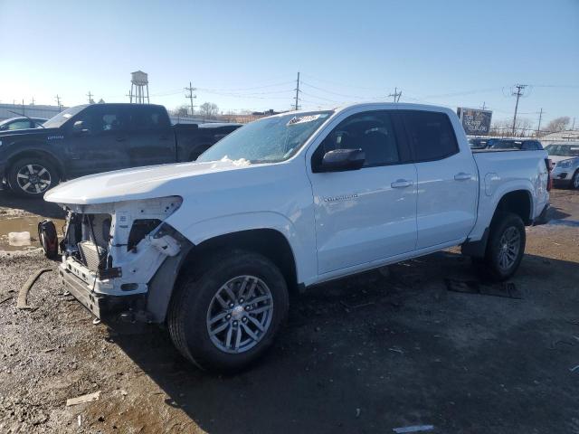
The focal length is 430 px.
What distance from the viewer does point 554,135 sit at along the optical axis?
60781mm

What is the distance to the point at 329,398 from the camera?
2.90m

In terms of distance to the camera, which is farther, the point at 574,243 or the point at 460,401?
the point at 574,243

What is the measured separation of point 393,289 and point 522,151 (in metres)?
2.40

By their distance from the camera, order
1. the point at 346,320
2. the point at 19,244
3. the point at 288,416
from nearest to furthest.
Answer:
the point at 288,416, the point at 346,320, the point at 19,244

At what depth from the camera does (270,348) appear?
336 cm

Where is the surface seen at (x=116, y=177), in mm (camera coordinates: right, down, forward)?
(-1351, -307, 3381)

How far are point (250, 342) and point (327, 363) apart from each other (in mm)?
631

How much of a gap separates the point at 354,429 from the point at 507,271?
3.50m

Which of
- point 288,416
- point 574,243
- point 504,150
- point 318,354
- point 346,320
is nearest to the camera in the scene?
point 288,416

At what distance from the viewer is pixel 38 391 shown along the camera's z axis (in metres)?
2.94

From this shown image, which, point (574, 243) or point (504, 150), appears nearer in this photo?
point (504, 150)

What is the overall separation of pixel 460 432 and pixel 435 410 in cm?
23

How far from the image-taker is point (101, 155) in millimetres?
9477

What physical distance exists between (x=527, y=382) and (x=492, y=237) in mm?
2169

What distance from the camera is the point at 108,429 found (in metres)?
2.58

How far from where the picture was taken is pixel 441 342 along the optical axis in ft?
12.2

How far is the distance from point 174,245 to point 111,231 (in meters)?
0.43

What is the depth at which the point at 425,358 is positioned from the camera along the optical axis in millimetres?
3449

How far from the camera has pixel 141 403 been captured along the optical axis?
2.82 metres

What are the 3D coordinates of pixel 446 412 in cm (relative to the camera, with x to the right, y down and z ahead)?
(101, 125, 278)

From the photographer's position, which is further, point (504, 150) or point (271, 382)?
point (504, 150)

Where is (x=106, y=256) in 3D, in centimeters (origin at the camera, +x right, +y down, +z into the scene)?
(-127, 27, 301)
